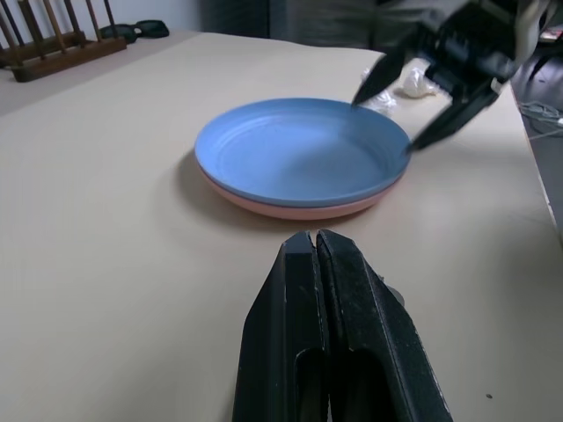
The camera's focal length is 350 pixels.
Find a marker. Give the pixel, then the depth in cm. Not in this picture
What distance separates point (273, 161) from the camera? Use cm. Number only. 32.3
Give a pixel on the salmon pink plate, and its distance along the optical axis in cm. (290, 212), 24.2cm
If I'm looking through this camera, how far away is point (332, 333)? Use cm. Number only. 6.2
